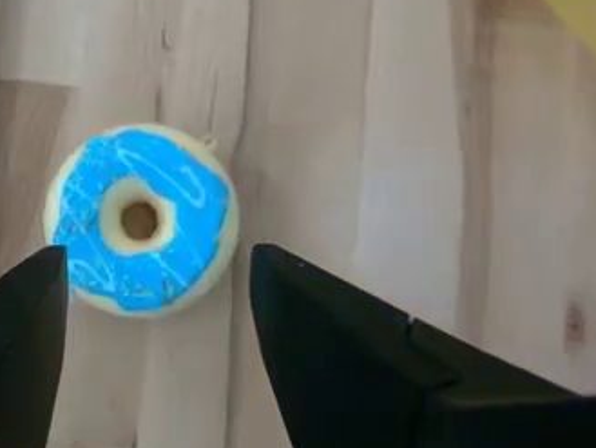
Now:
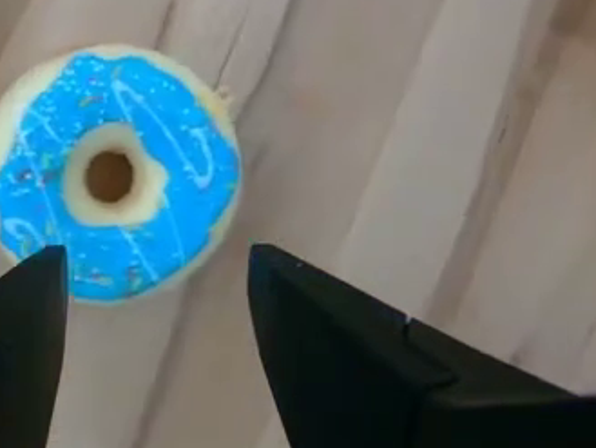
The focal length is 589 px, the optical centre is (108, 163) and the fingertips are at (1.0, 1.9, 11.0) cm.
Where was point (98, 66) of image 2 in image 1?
[105, 142]
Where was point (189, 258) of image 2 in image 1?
[206, 263]
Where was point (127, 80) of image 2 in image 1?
[127, 146]
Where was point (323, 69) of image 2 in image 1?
[289, 102]
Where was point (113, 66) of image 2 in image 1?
[115, 139]
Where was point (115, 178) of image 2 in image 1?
[147, 222]
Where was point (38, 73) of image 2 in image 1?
[69, 158]
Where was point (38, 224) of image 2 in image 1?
[89, 260]
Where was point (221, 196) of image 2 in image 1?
[217, 210]
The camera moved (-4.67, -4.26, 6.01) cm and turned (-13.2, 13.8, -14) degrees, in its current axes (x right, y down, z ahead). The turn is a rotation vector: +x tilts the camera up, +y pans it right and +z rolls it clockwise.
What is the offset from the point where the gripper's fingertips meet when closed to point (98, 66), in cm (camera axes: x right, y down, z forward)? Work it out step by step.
Match in image 1: (105, 142)
Lens distortion: small
Without the rotation = (105, 142) rotated by (13.2, -13.8, 14) degrees = (-19, -18)
Shift in x = -19 − 98 = -117 px
Pixels from centre = -19 − 108 = -127 px
Depth = (focal length × move right − pixels from centre × move ahead) / shift = (589 × (-4.67) − (-127) × 6.01) / (-117) = (-2750.63 − (-763.27)) / (-117) = -1987.36 / (-117) = 17.0 cm
Right of the camera = (x − centre x) × depth / focal length = (98 − 108) × 17.0 / 589 = -0.3 cm
Down from the camera = (y − centre y) × depth / focal length = (66 − 163) × 17.0 / 589 = -2.8 cm
From the fingertips = (right, down, depth) − fingertips = (-0.3, -2.8, 17.0) − (1.0, 1.9, 11.0) = (-1.3, -4.7, 6.0) cm
Between the fingers? no
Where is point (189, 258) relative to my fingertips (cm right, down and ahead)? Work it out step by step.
Match in image 1: (206, 263)
Lens distortion: small
Without the rotation = (206, 263) rotated by (13.2, -13.8, 14) degrees = (54, 130)
Shift in x = 54 − 189 = -135 px
Pixels from centre = 54 − 108 = -54 px
Depth = (focal length × move right − pixels from centre × move ahead) / shift = (589 × (-4.67) − (-54) × 6.01) / (-135) = (-2750.63 − (-324.54)) / (-135) = -2426.09 / (-135) = 18.0 cm
Right of the camera = (x − centre x) × depth / focal length = (189 − 108) × 18.0 / 589 = 2.5 cm
Down from the camera = (y − centre y) × depth / focal length = (258 − 163) × 18.0 / 589 = 2.9 cm
From the fingertips = (right, down, depth) − fingertips = (2.5, 2.9, 18.0) − (1.0, 1.9, 11.0) = (1.5, 1.0, 7.0) cm
Between the fingers? no
